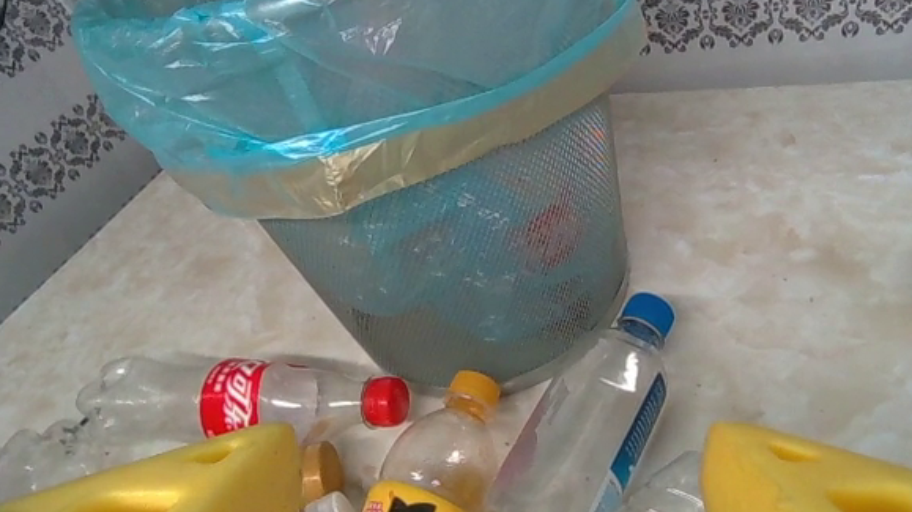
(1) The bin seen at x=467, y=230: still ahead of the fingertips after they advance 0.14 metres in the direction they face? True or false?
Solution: true
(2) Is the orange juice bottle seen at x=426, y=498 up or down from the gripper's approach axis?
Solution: down
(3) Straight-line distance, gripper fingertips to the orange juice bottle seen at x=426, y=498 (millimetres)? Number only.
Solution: 236
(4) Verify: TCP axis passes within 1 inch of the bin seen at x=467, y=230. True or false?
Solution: false
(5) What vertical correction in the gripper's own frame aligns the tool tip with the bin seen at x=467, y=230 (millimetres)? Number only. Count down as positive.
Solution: 65
